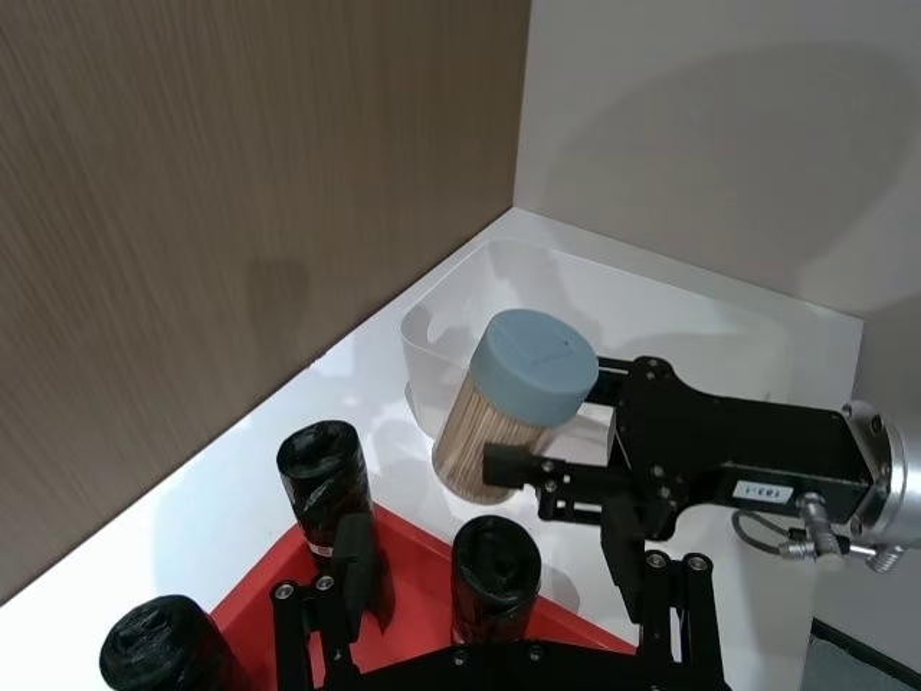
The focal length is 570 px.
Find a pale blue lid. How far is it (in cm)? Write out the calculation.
Pixel: (533, 363)
Edges: (481, 341), (585, 393)
Size in the image = √((585 − 481)² + (393 − 341)²) = 116 px
True size ≈ 4.5 cm
Depth = focal length × true size / size in the image = 570 × 4.5 / 116 = 22.1 cm
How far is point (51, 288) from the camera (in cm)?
35.5
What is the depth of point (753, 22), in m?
0.598
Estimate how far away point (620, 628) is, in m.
0.412
